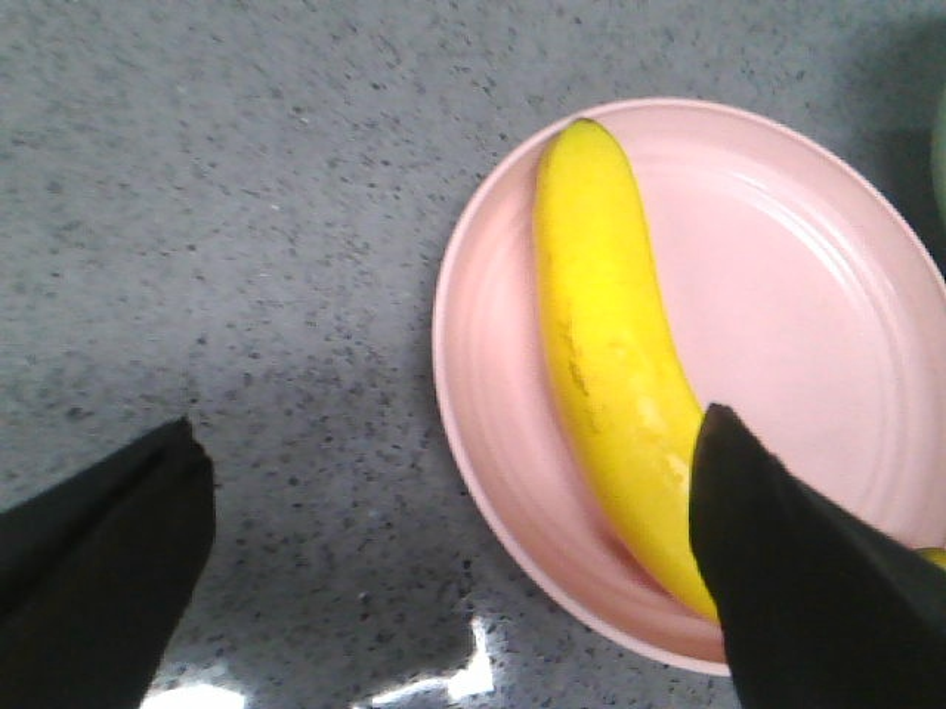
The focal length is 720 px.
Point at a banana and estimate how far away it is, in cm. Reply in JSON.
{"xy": [606, 340], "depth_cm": 21.7}
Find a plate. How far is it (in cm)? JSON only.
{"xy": [798, 325], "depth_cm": 27.6}
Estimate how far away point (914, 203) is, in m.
0.314
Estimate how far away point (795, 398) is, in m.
0.266
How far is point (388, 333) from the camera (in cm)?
24.7
